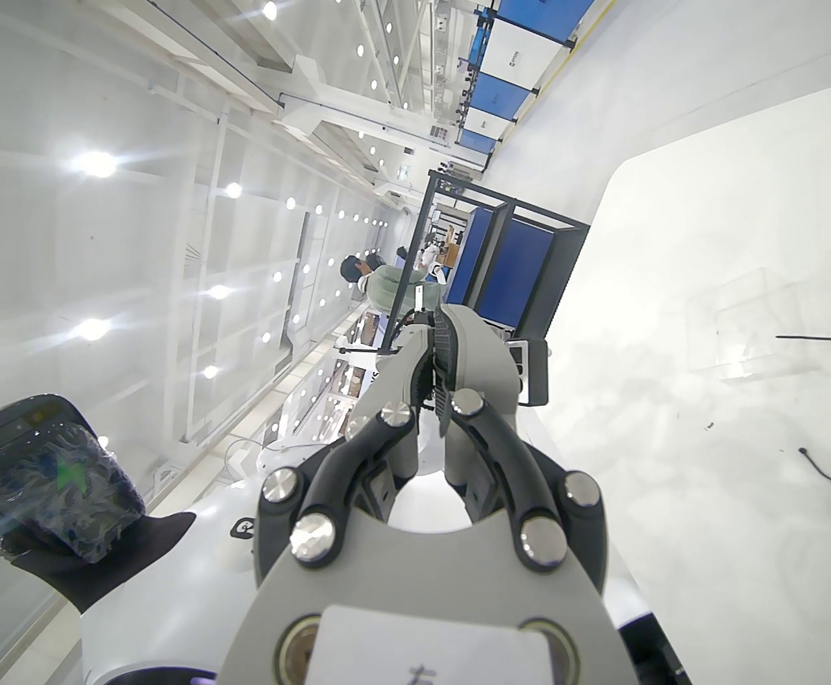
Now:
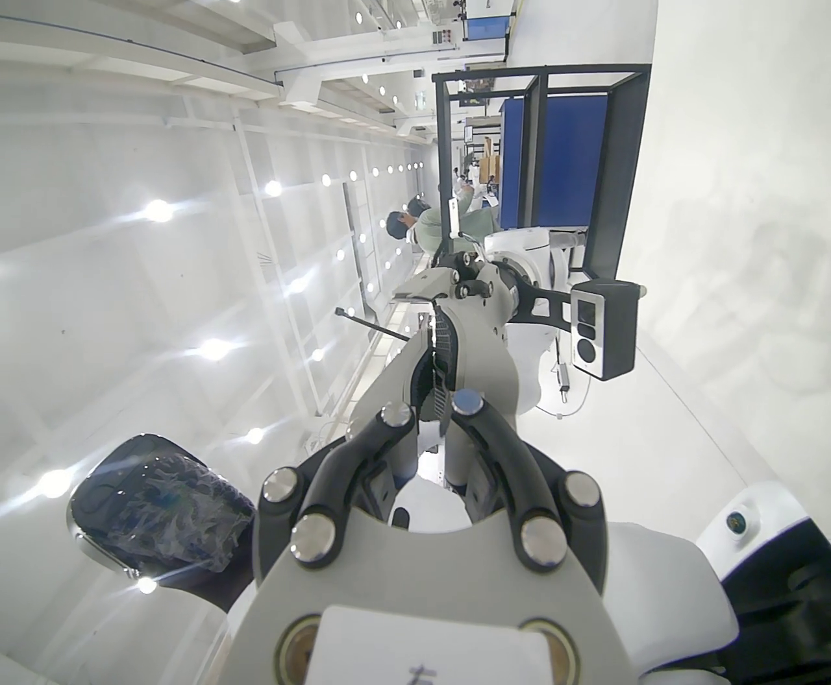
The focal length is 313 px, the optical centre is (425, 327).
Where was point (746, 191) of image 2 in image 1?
[626, 337]
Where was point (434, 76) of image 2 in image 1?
[430, 171]
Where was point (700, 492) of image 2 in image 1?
hidden
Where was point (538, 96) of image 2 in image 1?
[504, 217]
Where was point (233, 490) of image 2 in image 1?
[128, 482]
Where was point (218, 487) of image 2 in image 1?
[115, 473]
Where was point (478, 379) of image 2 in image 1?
moved
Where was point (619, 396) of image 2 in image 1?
hidden
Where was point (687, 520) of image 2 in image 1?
hidden
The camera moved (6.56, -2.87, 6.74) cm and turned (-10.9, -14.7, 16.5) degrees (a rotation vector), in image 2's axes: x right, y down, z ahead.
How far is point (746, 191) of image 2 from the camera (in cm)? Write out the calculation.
Match in image 1: (626, 337)
Lens distortion: too large to triangulate
Depth ≈ 33.9 cm
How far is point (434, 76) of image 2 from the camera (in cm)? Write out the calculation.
Match in image 1: (430, 171)
Lens distortion: too large to triangulate
Depth ≈ 97.2 cm
